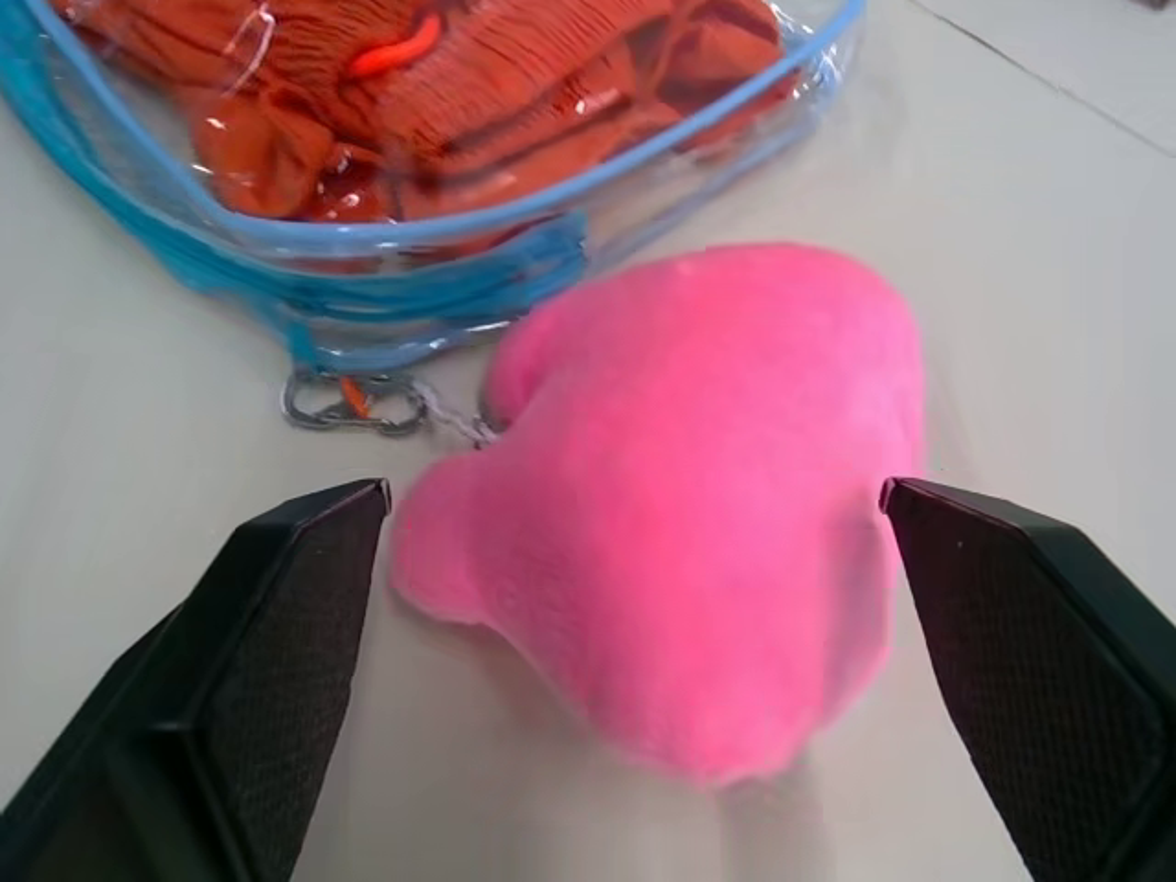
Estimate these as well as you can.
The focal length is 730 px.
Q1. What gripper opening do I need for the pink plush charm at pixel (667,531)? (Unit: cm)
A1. 7.6 centimetres.

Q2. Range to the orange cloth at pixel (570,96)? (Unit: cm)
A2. 17.2 centimetres.

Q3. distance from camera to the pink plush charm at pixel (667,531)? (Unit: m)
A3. 0.089 metres.

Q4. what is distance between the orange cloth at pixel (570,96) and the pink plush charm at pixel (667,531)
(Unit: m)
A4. 0.125 metres.

